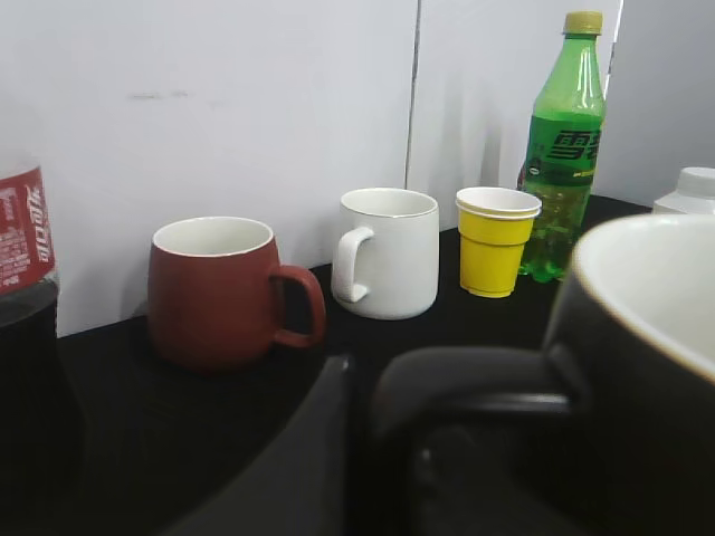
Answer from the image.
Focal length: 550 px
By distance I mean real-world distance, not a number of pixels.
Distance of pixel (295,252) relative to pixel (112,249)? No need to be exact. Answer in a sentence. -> In the real scene, pixel (112,249) and pixel (295,252) are separated by 16 cm, point to point.
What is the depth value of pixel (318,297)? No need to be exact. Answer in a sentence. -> The depth of pixel (318,297) is 35 cm.
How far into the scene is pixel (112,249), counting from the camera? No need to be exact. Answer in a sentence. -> Along the camera's viewing axis, pixel (112,249) is 39 cm out.
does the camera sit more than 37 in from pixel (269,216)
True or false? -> false
